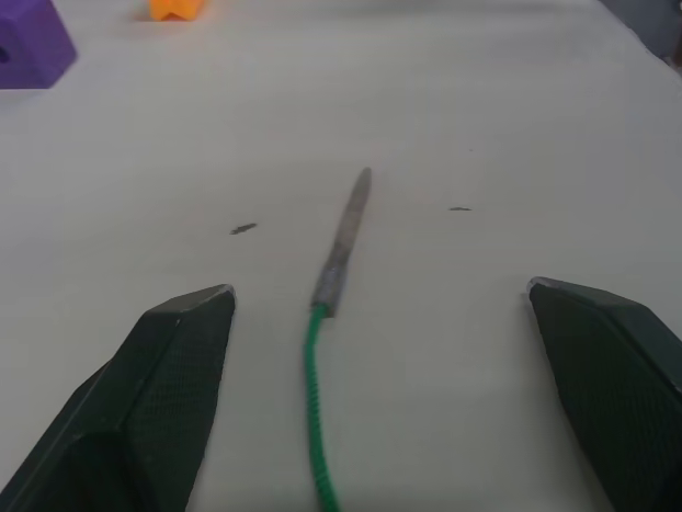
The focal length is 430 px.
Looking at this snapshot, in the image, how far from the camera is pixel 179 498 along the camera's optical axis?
69 mm

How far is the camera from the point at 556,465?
7.9 centimetres

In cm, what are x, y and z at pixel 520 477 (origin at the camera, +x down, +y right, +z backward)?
(4.1, 3.3, -7.8)

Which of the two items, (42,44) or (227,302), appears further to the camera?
(42,44)

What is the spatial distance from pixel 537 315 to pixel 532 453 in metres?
0.031

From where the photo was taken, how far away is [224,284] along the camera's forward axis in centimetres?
10.8

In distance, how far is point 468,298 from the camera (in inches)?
4.14

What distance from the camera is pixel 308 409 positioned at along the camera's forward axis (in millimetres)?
88

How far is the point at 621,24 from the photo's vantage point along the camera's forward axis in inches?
8.11

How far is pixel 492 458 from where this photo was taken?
3.18 inches

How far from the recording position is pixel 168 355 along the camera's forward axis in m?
0.065

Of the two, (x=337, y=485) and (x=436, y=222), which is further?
(x=436, y=222)

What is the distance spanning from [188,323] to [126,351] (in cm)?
1.1

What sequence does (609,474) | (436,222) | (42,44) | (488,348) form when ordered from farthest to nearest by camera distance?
1. (42,44)
2. (436,222)
3. (488,348)
4. (609,474)

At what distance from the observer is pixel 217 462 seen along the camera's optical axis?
3.21 inches

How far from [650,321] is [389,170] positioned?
0.280 ft

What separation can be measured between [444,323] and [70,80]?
0.644 ft

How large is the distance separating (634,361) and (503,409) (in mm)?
30

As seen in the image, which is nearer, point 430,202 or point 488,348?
point 488,348

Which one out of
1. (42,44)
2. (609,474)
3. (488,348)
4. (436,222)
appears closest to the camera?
(609,474)

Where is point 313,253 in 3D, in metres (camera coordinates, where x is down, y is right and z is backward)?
(-0.001, -0.007, -0.115)

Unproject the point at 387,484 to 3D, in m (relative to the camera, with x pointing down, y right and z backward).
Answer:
(0.042, 0.009, -0.079)
